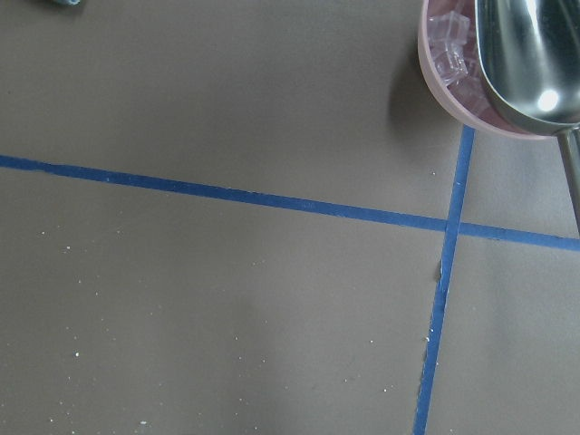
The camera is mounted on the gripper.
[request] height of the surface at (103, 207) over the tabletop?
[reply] Around 0.0 cm.
